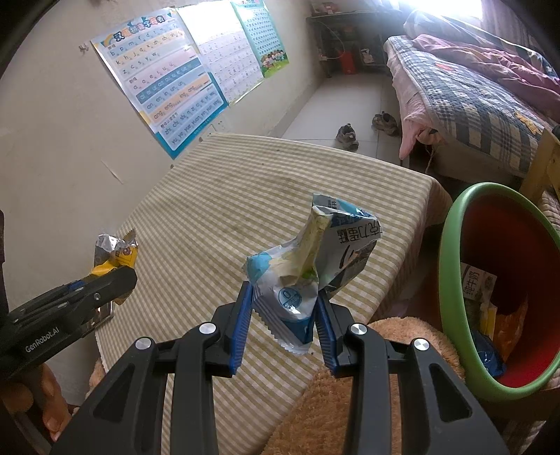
The white-blue wrapper at x=298, y=280 and the bin at x=452, y=252 differ in depth, and the closer of them is the white-blue wrapper.
Point x=152, y=99 has a depth from the camera of 52.3 centimeters.
Between point x=273, y=376 and point x=135, y=335, the nearer to the camera turns out to be point x=273, y=376.
Of point x=315, y=245 and point x=189, y=219, nearest the camera position is point x=315, y=245.
Going straight from the bin at x=452, y=252 to the white-blue wrapper at x=298, y=280 covers 14.1 centimeters.
Point x=252, y=205 appears at a camera distance of 30.7 centimeters.
Point x=145, y=327 is at a depth of 24.9 centimeters.
